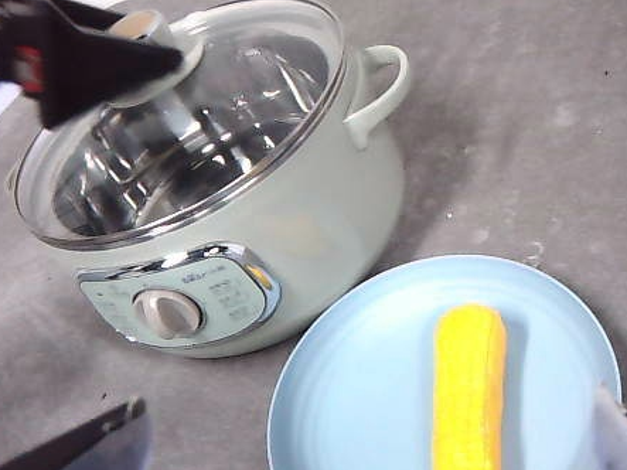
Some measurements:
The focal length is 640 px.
Question: If you had to nudge the corn out of the gripper's reach, which direction, right or left, in the camera frame would you nudge it?
Answer: right

Question: The corn should sit in the middle of the final image. Trimming is not allowed, only adding canvas: which side, right or left?
Answer: right

